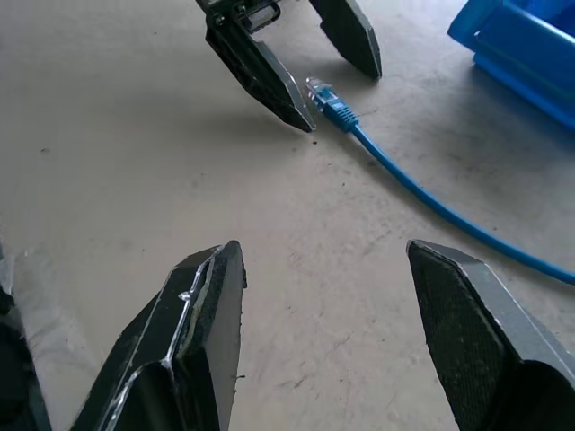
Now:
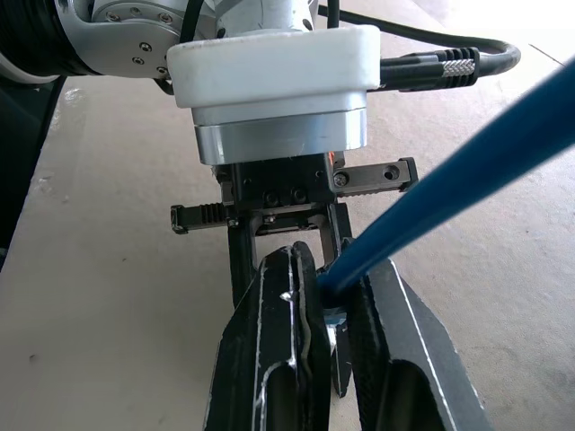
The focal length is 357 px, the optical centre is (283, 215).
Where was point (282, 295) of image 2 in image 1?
on the gripper
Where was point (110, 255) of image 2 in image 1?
[56, 97]
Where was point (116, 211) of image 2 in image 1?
[43, 66]
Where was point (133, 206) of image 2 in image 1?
[60, 60]
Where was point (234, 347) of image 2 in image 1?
on the gripper
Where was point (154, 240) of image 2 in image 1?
[97, 77]
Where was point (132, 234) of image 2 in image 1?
[71, 79]
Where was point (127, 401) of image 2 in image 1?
[125, 176]
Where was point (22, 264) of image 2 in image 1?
out of view
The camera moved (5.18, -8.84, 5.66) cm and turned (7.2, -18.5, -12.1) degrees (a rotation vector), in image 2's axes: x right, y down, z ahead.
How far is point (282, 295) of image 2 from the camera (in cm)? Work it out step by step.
Match in image 1: it moves with the camera, so can't triangulate
Estimated depth ~ 6.9 cm
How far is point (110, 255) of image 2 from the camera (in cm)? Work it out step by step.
Match in image 1: (56, 97)
Lens distortion: small
Corrected for the turn = (56, 97) rotated by (-7.2, 18.5, 12.1) degrees = (218, 129)
Shift in y = 129 - 255 = -126 px
Pixels from centre = 129 - 215 = -86 px
Depth = (focal length * move down - pixels from centre * move ahead) / shift = (357 * (-8.84) - (-86) * 5.66) / (-126) = (-3155.88 - (-486.76)) / (-126) = -2669.12 / (-126) = 21.2 cm
